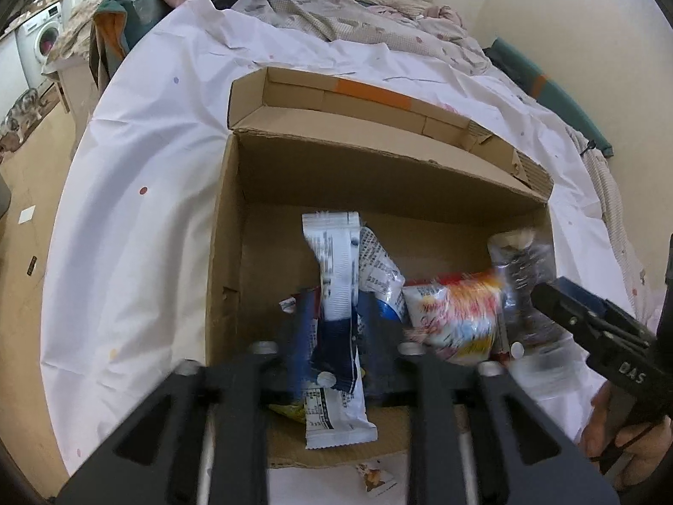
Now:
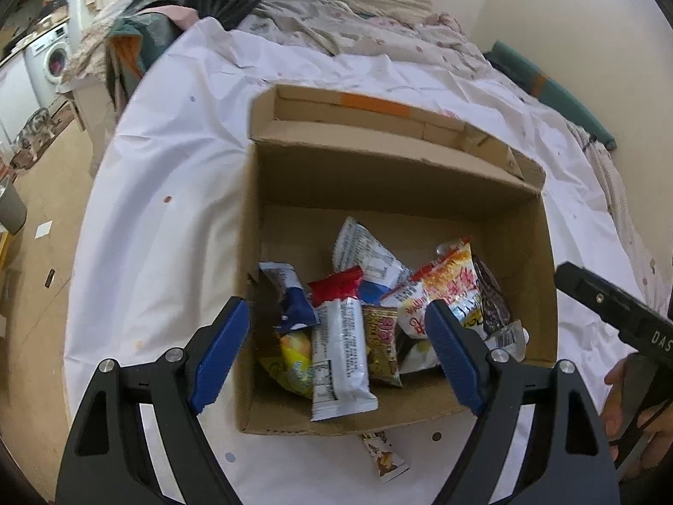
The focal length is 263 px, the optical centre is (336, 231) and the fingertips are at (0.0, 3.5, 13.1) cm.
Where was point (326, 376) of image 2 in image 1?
[319, 405]
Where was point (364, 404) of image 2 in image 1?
[362, 433]
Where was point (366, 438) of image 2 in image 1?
[360, 466]
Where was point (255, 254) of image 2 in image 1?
[233, 257]
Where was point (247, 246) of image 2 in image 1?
[222, 247]
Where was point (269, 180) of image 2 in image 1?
[251, 174]
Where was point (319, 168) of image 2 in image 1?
[311, 164]
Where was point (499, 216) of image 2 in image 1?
[503, 224]
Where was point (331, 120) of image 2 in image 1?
[325, 108]
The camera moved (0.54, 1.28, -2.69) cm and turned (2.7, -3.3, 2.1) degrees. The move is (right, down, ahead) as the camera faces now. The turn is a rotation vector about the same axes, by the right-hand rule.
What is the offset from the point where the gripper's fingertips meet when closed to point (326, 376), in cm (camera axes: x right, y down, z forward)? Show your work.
In image 1: (319, 405)
Lens distortion: too large to triangulate
Depth by eye: about 14.6 cm
Right of the camera: about -0.6 cm
Down from the camera: about 9.0 cm
Offset = (right, down, depth) - fingertips = (-0.6, 9.0, 14.6) - (0.0, 3.5, 13.1) = (-0.6, 5.5, 1.5) cm
Between the fingers? no
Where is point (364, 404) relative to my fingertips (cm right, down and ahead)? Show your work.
In image 1: (362, 433)
Lens distortion: too large to triangulate
Depth by eye: about 13.1 cm
Right of the camera: about 1.7 cm
Down from the camera: about 10.2 cm
Offset = (right, down, depth) - fingertips = (1.7, 10.2, 13.1) - (0.0, 3.5, 13.1) = (1.7, 6.7, 0.0) cm
Between the fingers? no
